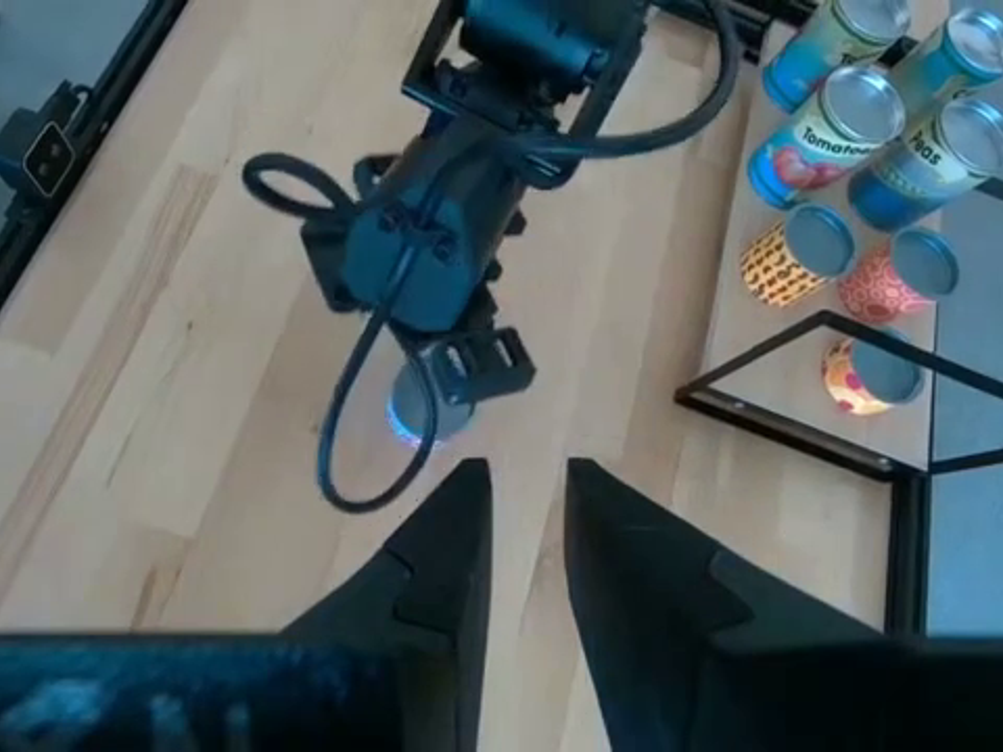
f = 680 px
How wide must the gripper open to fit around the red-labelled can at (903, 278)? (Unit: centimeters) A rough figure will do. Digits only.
6
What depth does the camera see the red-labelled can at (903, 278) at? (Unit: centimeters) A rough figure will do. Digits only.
52
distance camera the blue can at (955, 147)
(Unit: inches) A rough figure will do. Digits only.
21
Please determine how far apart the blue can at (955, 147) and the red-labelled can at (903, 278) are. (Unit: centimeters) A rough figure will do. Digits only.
11
